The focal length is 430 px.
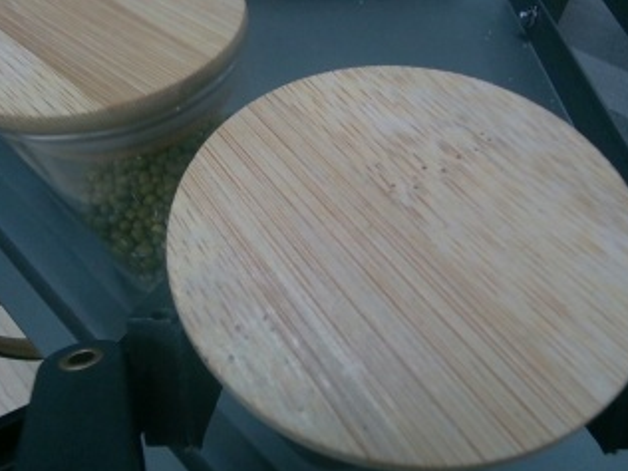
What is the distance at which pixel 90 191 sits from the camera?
108 mm

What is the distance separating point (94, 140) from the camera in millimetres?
88

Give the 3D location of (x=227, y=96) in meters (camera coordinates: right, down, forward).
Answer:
(-0.019, -0.032, 0.100)

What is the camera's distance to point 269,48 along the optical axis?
225 mm

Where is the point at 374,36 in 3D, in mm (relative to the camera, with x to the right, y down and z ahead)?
(32, -105, 226)

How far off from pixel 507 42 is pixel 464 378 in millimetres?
225

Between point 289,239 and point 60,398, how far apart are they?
1.64 inches

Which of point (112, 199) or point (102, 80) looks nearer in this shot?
point (102, 80)

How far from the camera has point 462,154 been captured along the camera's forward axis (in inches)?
2.43

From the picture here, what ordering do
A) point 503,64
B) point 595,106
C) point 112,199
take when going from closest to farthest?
point 112,199, point 595,106, point 503,64

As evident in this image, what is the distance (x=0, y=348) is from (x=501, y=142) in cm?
22.6

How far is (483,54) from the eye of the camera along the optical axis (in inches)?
8.44

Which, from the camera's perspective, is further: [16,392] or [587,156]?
[16,392]

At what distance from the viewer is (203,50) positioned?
0.296ft

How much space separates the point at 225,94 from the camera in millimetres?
98

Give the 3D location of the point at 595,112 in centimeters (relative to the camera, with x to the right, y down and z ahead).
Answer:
(11.8, -5.2, 17.2)

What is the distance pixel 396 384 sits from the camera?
0.046 metres

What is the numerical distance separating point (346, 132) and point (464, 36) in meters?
0.195

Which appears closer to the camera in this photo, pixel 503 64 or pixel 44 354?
pixel 44 354

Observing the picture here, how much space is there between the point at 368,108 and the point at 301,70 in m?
0.159

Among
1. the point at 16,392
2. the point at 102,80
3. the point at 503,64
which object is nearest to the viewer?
the point at 102,80

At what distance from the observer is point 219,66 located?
3.57 inches
